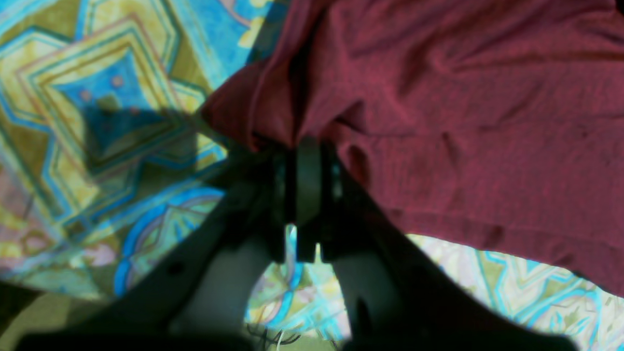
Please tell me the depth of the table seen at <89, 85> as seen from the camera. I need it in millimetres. 112 millimetres
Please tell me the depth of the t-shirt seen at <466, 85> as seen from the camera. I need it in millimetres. 142 millimetres
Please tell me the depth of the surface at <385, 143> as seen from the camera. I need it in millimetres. 140 millimetres
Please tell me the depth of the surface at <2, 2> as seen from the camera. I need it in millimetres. 101 millimetres
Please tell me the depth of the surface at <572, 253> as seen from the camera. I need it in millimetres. 181 millimetres
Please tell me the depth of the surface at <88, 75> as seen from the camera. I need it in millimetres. 112 millimetres
